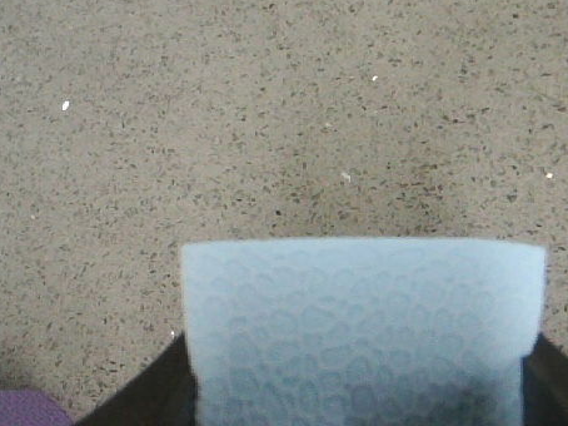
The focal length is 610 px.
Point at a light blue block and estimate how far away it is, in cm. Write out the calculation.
Position in the image: (355, 363)
Edges: (199, 392), (519, 392)
Size in pixels = 519 - 199 = 320 px
Actual size ≈ 5.0 cm
Depth = focal length * actual size / size in pixels = 610 * 5.0 / 320 = 9.5 cm
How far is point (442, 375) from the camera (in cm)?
9.3
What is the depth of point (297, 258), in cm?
9.3
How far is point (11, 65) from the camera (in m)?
0.33
